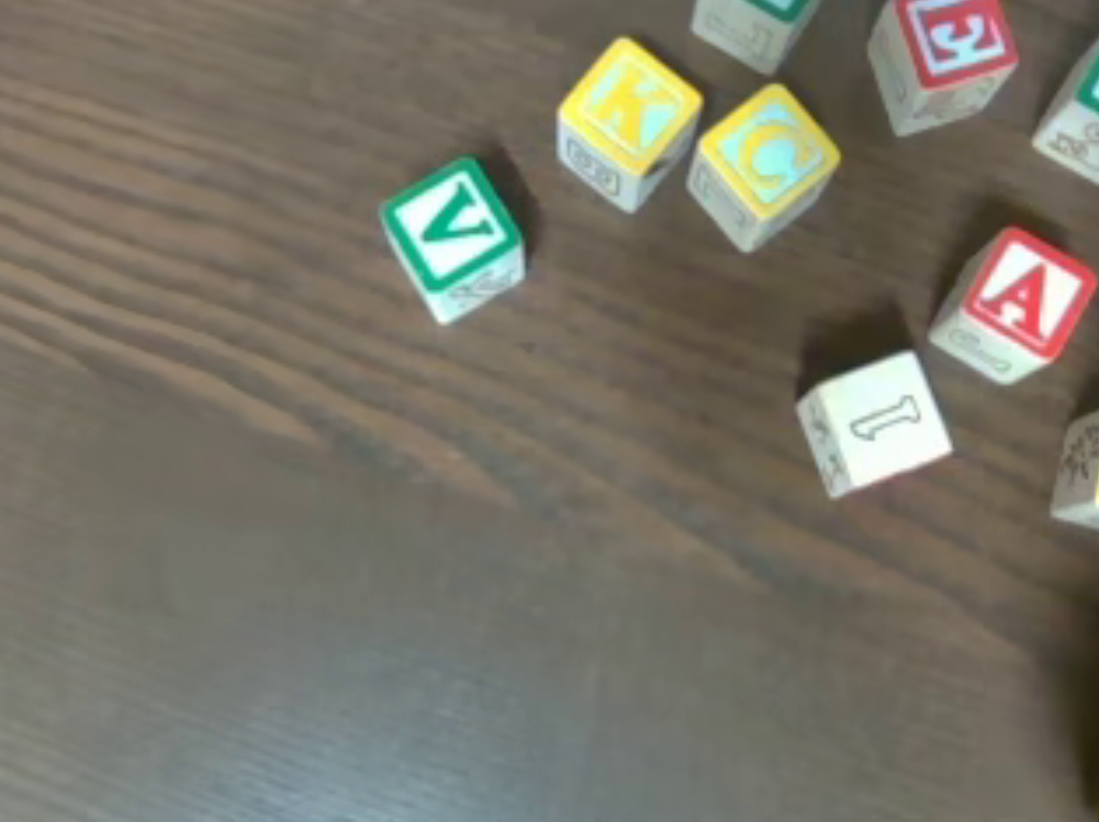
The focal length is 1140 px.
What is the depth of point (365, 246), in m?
0.344
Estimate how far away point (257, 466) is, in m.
0.340
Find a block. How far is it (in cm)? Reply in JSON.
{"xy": [1023, 299], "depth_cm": 31.1}
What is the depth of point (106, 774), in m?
0.334
